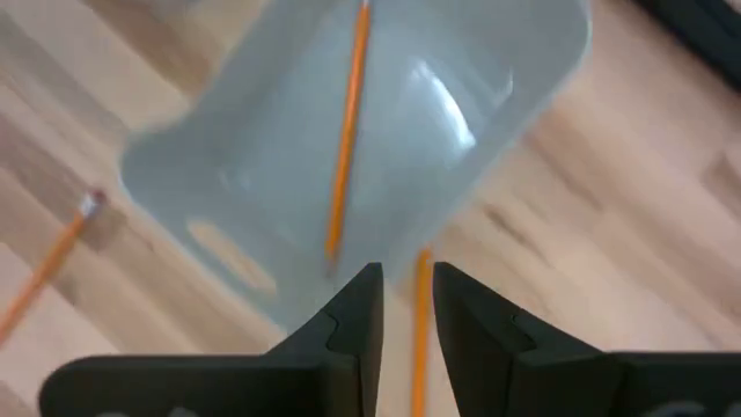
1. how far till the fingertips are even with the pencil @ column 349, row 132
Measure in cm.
15.0
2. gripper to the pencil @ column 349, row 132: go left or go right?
left
